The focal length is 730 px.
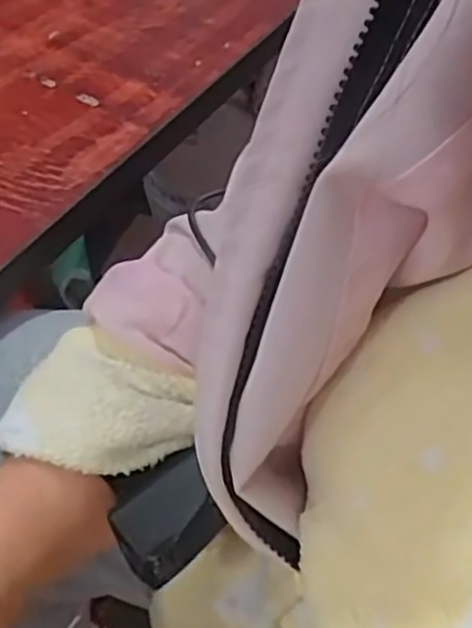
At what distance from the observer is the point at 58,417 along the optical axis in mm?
319

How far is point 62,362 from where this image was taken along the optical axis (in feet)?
1.136

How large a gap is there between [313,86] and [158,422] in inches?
6.71

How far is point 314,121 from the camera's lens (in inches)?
7.69

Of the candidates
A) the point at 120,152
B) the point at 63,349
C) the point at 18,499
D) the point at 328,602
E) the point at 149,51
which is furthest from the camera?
the point at 149,51

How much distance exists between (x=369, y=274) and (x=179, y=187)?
415 millimetres

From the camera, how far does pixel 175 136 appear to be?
495 mm

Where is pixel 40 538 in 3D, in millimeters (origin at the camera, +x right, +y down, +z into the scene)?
(-78, 88, 307)

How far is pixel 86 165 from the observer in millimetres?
463

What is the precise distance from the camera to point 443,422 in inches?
8.06

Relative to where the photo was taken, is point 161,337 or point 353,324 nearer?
point 353,324

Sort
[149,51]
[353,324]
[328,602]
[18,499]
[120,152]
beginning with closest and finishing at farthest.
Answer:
[353,324]
[328,602]
[18,499]
[120,152]
[149,51]

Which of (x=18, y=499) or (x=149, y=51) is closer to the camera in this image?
(x=18, y=499)

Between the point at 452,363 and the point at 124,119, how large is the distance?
1.156ft

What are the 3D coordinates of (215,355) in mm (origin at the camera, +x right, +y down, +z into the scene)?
(-6, 12, 229)

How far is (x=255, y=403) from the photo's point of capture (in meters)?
0.230

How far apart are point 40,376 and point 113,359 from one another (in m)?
0.039

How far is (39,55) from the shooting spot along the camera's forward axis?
21.08 inches

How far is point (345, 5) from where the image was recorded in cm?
18.7

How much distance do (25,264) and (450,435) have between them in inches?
11.29

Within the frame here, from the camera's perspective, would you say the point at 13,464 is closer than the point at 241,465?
No

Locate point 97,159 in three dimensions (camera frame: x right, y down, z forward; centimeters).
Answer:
(-9.1, -10.1, 46.7)

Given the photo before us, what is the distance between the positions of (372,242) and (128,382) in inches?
6.31
